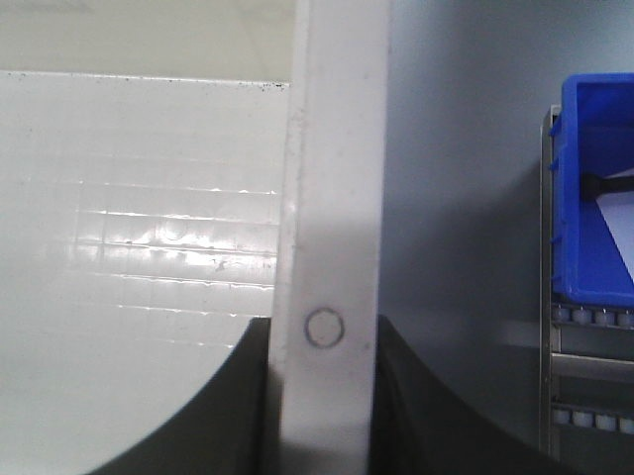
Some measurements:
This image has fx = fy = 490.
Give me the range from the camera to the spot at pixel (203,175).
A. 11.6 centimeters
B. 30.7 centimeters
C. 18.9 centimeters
B. 30.7 centimeters
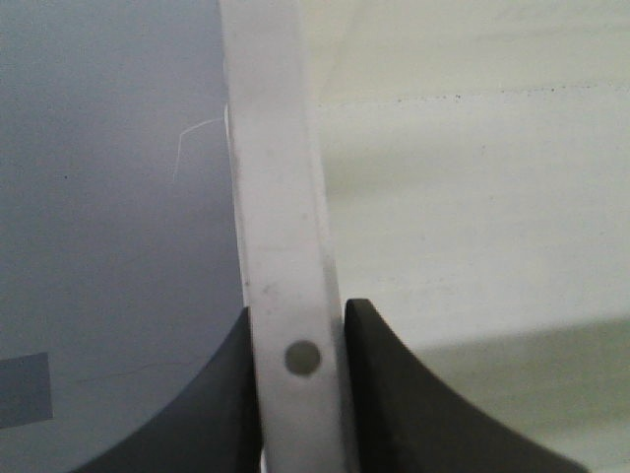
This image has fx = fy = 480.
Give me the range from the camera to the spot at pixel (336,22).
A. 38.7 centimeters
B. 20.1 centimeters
B. 20.1 centimeters
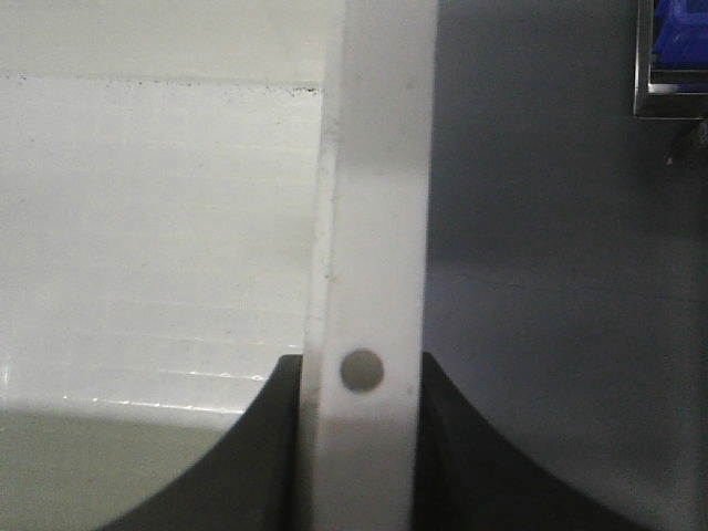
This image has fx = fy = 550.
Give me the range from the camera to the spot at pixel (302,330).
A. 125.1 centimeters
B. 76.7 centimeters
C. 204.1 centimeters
B. 76.7 centimeters
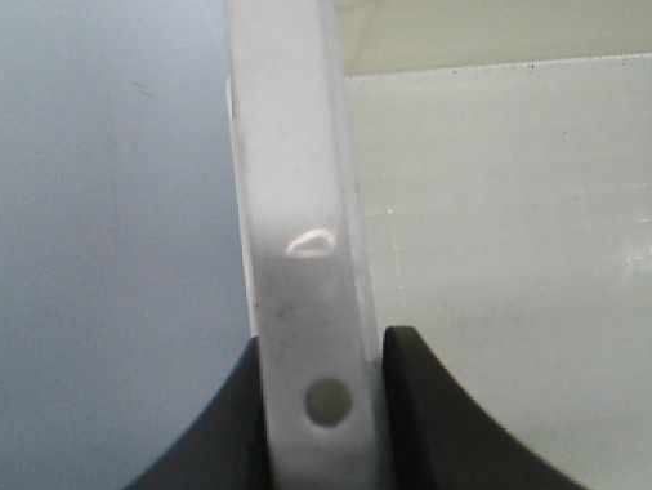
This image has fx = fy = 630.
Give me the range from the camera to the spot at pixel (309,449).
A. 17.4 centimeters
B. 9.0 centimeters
B. 9.0 centimeters
